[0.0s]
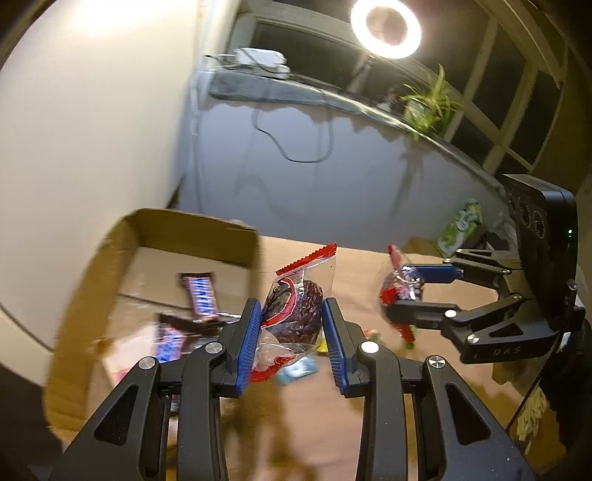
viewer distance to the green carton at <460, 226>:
32 inches.
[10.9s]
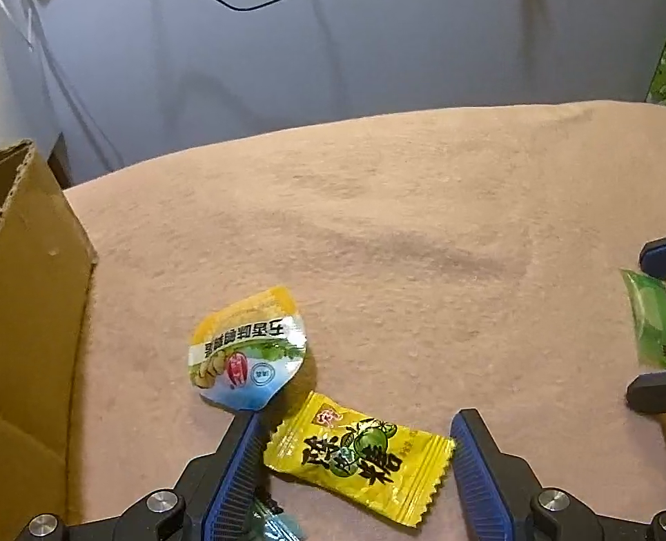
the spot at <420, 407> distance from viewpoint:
5 inches.
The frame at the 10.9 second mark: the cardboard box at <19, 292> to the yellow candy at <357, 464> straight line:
5 inches.
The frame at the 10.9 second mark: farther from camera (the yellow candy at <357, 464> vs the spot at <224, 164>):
The spot at <224, 164>.
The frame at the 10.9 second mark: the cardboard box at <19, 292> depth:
4 inches.
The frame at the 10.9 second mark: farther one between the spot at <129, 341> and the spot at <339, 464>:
The spot at <129, 341>.
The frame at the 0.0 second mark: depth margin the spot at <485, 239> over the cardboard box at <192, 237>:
23 inches.
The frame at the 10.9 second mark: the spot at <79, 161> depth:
23 inches.
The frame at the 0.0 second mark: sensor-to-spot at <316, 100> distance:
20 inches.
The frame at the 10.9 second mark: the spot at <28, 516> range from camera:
3 inches.
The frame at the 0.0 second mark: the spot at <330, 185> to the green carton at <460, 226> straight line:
25 inches.
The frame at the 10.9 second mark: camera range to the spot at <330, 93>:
25 inches.
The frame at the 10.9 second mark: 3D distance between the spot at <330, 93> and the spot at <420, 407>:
23 inches.
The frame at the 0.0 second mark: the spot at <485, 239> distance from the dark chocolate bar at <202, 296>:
49 inches.
